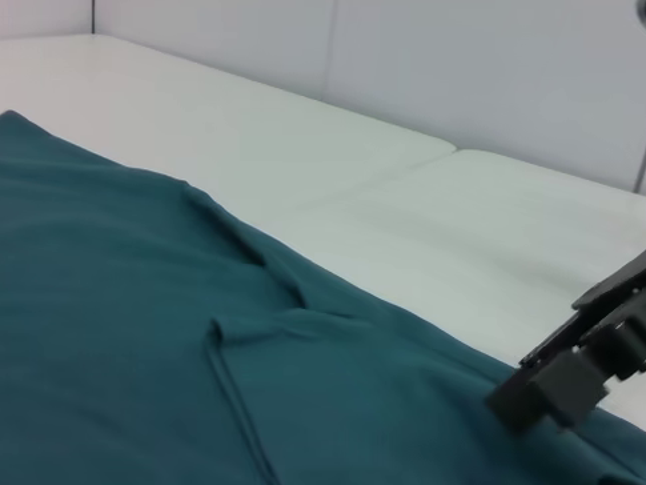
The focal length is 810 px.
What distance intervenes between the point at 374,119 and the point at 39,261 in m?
0.56

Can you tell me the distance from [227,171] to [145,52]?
0.47 meters

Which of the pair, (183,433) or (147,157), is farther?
(147,157)

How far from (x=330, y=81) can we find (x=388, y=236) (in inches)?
16.86

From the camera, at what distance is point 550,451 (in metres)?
0.39

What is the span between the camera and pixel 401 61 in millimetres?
945

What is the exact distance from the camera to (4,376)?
386 millimetres

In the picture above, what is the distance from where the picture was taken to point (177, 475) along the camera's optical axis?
1.108 ft

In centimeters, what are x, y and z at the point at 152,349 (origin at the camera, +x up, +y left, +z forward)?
(-5.6, 8.9, 42.3)

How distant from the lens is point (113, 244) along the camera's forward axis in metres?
0.54

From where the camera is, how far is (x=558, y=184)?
825mm

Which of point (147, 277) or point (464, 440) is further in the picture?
point (147, 277)

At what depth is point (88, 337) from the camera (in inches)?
16.77

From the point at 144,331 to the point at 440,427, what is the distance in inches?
6.52

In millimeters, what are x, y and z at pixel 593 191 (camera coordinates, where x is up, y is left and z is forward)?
(52, -271, 823)

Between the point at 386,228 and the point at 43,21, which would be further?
the point at 43,21

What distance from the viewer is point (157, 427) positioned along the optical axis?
0.36m
